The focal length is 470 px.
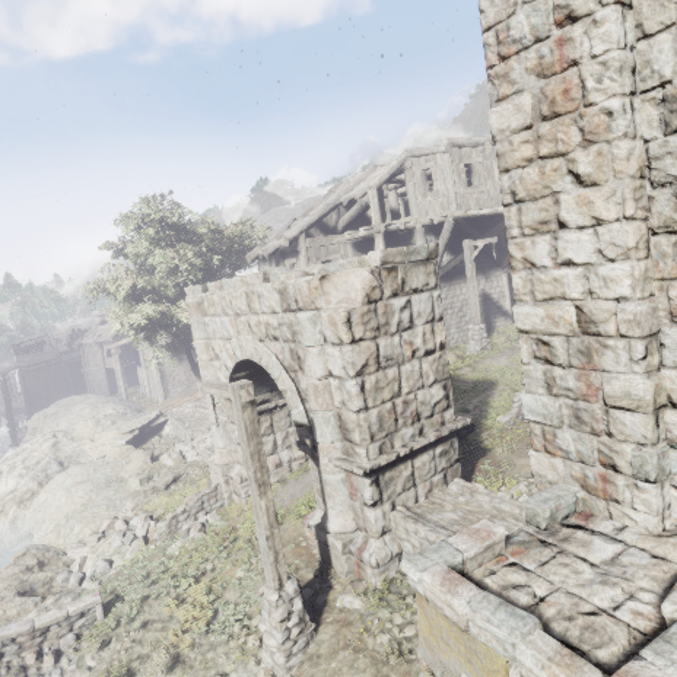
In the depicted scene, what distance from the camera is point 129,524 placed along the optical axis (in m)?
14.2

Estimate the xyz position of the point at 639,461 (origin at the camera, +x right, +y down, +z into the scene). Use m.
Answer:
(2.93, 1.21, 4.72)

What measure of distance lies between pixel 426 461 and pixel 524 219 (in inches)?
225

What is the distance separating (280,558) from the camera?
7717 millimetres

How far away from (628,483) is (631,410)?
0.81 metres

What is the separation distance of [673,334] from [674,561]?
2060 mm

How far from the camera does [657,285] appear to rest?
15.0ft

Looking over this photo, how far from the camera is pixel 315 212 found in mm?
21739

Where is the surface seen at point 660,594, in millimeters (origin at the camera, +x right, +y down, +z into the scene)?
(2664, 2136, 4006)

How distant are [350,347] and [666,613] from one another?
18.0ft

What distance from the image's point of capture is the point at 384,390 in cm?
873

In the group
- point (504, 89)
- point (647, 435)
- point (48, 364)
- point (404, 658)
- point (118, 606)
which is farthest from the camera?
point (48, 364)

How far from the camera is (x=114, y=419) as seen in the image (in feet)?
87.1

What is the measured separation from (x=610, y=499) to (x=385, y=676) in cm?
434

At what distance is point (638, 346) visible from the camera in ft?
14.9

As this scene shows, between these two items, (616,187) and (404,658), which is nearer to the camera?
(616,187)

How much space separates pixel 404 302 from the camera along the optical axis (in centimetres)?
900

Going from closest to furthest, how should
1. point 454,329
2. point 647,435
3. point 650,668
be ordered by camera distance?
1. point 650,668
2. point 647,435
3. point 454,329

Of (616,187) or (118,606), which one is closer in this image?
(616,187)

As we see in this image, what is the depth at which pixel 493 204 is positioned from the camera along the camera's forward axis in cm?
2071

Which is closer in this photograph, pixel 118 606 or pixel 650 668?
pixel 650 668

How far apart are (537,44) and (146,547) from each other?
1391 cm

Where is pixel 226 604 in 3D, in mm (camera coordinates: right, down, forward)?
(-2382, 5644, 9620)
